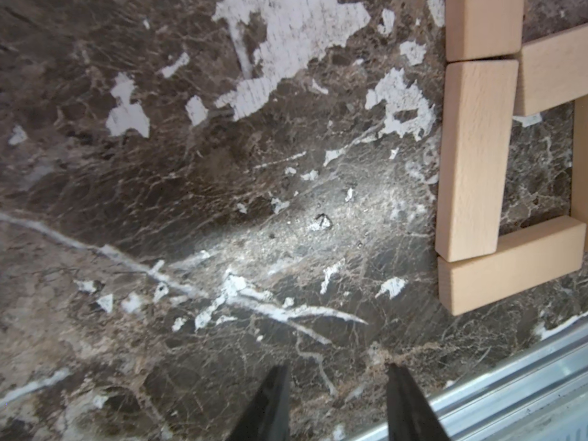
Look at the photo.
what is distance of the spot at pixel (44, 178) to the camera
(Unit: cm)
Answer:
13.3 centimetres.
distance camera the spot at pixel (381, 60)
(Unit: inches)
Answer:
5.2 inches.
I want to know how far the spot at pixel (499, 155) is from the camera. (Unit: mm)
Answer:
139 millimetres.
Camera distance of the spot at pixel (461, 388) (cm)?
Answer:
21.0 centimetres.
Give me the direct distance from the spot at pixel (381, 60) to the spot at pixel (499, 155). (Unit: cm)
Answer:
7.0 centimetres.
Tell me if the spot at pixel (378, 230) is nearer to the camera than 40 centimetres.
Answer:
Yes.
